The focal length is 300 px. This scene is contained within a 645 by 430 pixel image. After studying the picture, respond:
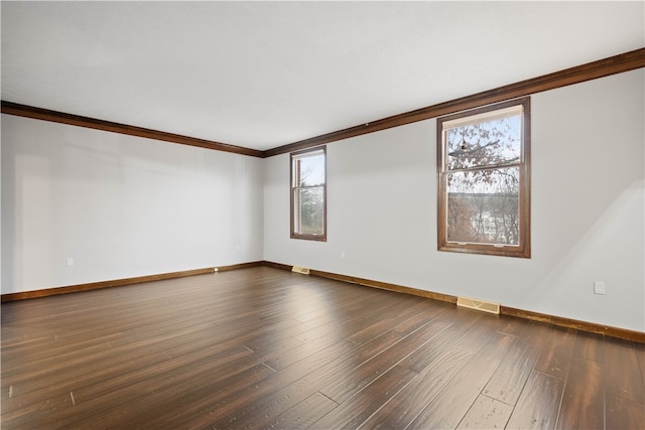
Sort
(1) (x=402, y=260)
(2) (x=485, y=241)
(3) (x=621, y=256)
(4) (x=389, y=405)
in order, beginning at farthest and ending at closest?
(1) (x=402, y=260), (2) (x=485, y=241), (3) (x=621, y=256), (4) (x=389, y=405)

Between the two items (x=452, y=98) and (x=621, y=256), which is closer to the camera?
(x=621, y=256)

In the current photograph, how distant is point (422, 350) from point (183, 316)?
252 centimetres

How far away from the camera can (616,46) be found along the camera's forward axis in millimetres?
2617

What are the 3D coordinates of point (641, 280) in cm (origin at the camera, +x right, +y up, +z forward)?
(288, -59, 270)

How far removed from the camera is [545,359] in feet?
7.73

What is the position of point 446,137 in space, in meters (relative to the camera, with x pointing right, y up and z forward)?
(1.69, 1.06, 4.06)

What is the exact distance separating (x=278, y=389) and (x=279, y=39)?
2635mm

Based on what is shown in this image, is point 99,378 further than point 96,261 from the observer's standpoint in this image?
No

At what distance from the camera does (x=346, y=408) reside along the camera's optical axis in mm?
1734

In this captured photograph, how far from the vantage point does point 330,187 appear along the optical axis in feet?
18.0

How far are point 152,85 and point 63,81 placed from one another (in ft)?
3.05

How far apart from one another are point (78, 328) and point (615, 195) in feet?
17.6

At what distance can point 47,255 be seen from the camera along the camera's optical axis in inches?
167

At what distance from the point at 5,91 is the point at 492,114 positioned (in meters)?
5.80

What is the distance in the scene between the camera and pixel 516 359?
2354mm

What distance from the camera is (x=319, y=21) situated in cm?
224

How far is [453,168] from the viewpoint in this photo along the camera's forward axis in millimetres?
3980

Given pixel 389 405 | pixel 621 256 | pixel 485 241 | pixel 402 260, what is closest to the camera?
pixel 389 405

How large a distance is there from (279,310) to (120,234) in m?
3.19

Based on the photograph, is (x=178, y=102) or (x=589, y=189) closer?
(x=589, y=189)

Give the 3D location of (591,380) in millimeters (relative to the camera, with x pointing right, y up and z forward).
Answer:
(1851, -1139, 2059)

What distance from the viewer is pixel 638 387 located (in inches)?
77.9
